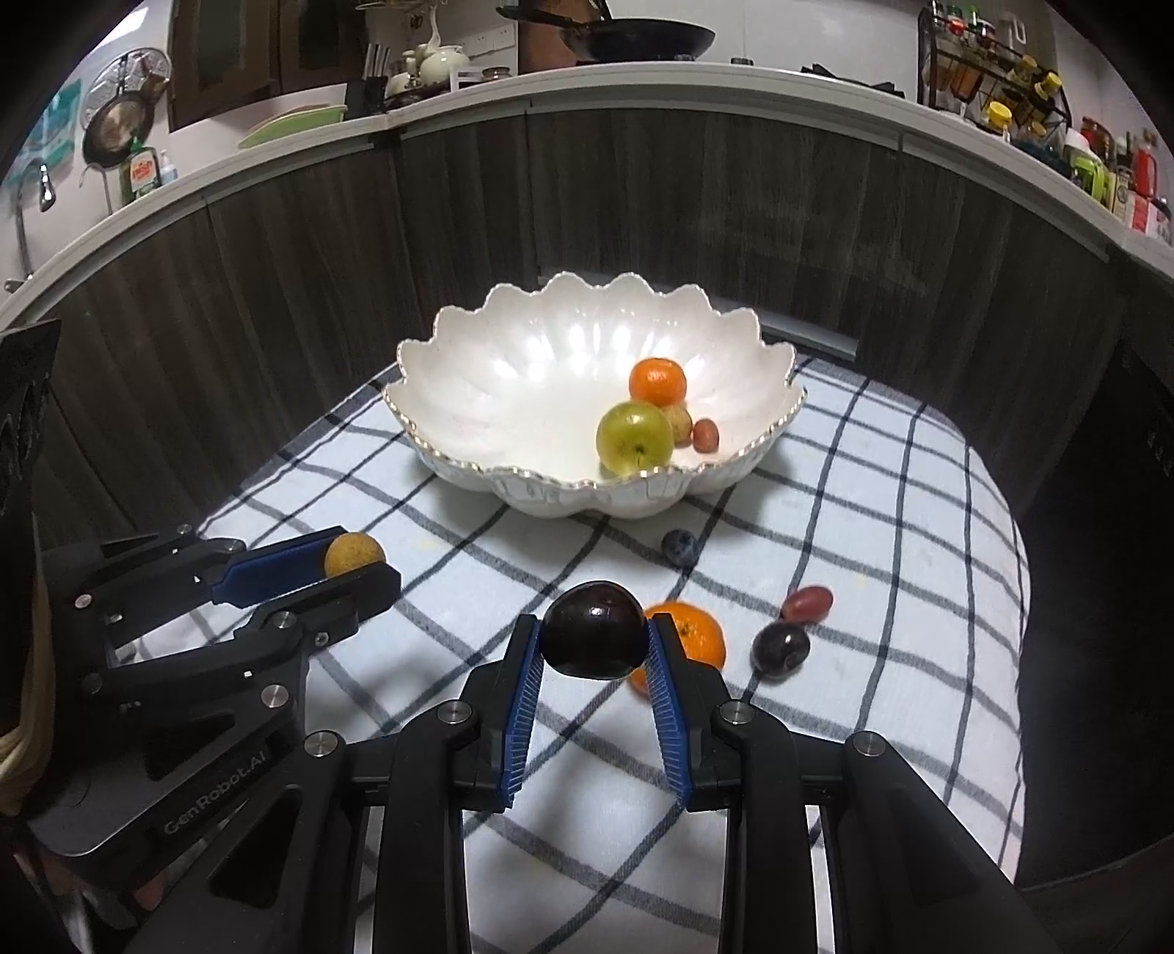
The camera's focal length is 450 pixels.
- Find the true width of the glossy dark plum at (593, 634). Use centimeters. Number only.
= 2.7
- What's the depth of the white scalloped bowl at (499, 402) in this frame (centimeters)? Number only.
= 34.7
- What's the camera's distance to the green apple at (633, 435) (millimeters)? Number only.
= 258
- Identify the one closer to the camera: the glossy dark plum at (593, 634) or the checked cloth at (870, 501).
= glossy dark plum
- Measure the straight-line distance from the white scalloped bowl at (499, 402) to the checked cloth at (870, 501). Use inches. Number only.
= 11.4
